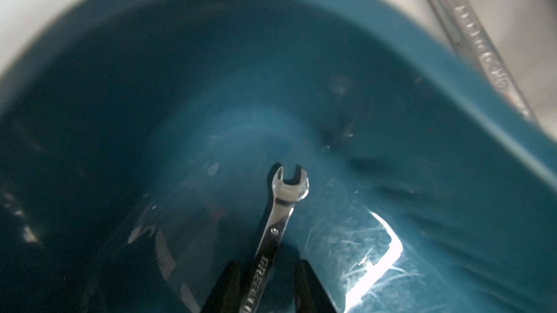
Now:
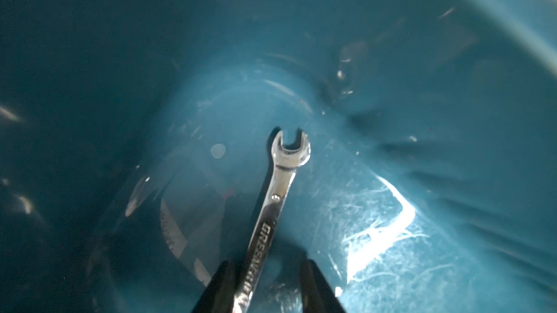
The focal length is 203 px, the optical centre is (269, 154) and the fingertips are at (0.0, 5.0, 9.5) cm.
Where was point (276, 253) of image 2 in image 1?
[273, 288]
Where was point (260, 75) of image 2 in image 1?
[265, 115]
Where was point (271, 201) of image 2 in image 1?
[270, 234]
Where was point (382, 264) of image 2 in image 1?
[379, 303]
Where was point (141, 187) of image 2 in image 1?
[146, 215]
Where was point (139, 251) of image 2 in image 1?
[133, 281]
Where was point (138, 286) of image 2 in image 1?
out of view
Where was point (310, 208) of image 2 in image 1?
[310, 242]
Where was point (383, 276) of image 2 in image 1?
out of view
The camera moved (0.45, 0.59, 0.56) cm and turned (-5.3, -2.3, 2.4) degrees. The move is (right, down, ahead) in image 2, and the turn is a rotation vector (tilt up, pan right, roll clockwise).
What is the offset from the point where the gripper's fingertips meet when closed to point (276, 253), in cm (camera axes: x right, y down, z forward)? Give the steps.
Match in image 1: (273, 288)
Lens distortion: small
Corrected for the turn = (273, 288) rotated by (5.3, 2.3, -2.4) degrees = (286, 262)
Shift in x = 286 - 276 = 10 px
Pixels from centre = 286 - 269 = 17 px
Depth = (focal length * move right - pixels from centre * move ahead) / shift = (203 * 0.45 - 17 * 0.56) / 10 = (91.35 - 9.52) / 10 = 81.83 / 10 = 8.2 cm
Right of the camera: about 0.3 cm
Down from the camera: about 3.8 cm
From the fingertips = (right, down, depth) - fingertips = (0.3, 3.8, 8.2) - (0.0, 5.0, 9.5) = (0.3, -1.2, -1.3) cm
If I closed now, would that point be between the fingertips? maybe
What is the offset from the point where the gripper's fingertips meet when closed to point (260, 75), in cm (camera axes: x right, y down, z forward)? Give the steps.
Match in image 1: (265, 115)
Lens distortion: small, but non-square pixels can throw off triangulation
Depth: about 8.4 cm
Right of the camera: about -0.4 cm
Down from the camera: about -3.1 cm
From the fingertips = (right, down, depth) - fingertips = (-0.4, -3.1, 8.4) - (0.0, 5.0, 9.5) = (-0.4, -8.1, -1.1) cm
If I closed now, would that point be between the fingertips? no
